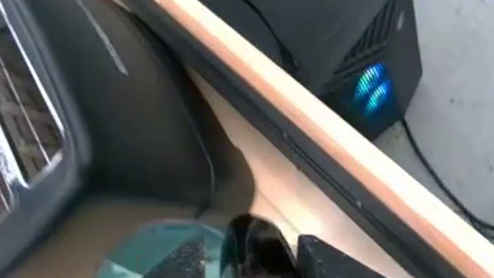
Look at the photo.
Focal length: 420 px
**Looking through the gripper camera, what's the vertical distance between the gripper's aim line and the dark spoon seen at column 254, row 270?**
In gripper coordinates, the vertical delta from the gripper's pointing axis to the dark spoon seen at column 254, row 270 is 0.2 cm down.

